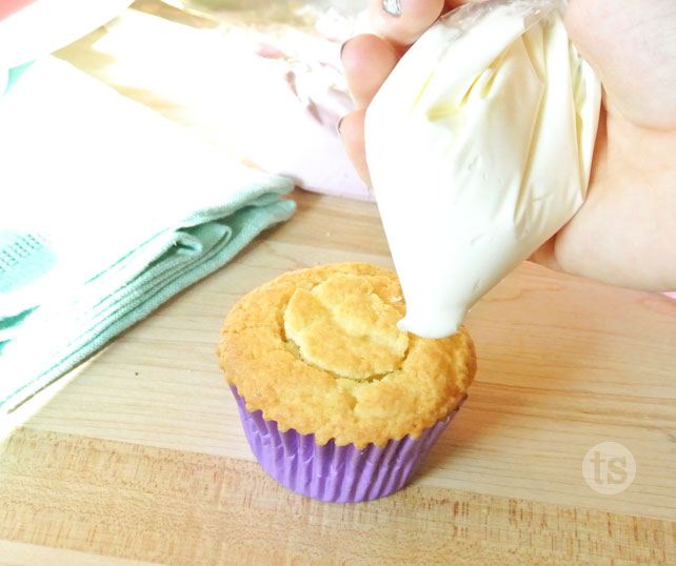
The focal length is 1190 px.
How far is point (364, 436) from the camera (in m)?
0.316
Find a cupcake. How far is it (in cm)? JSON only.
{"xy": [339, 381], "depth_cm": 32.3}
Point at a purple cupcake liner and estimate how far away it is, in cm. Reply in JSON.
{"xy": [336, 461], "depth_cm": 32.6}
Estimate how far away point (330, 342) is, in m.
0.329
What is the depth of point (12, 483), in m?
0.337
